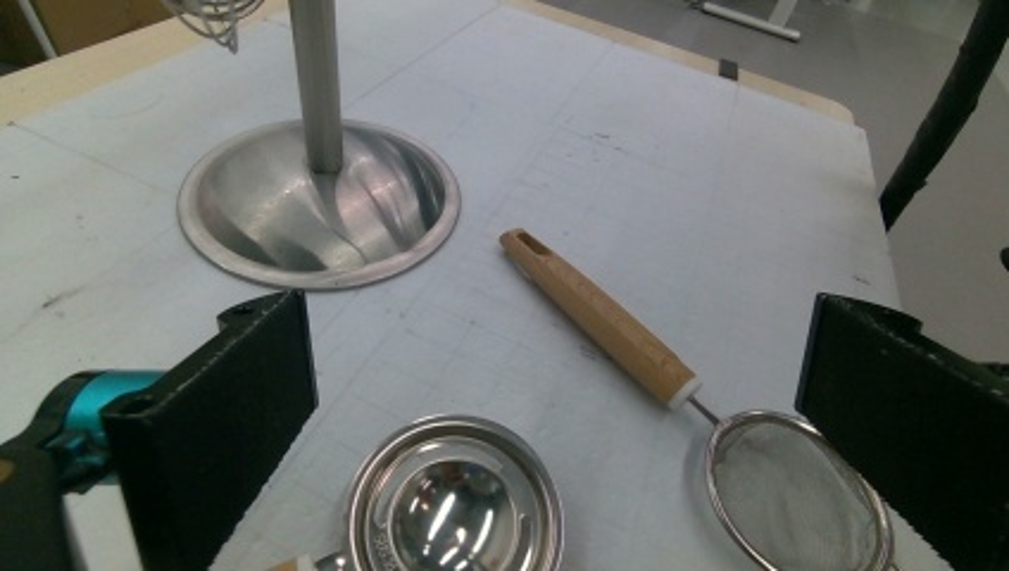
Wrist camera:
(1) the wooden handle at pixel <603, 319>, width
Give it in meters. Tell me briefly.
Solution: 0.018 metres wide.
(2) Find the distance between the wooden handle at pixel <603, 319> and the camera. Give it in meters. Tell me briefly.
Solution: Approximately 0.237 metres.
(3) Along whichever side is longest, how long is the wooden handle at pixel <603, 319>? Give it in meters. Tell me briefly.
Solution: It's about 0.119 metres long.
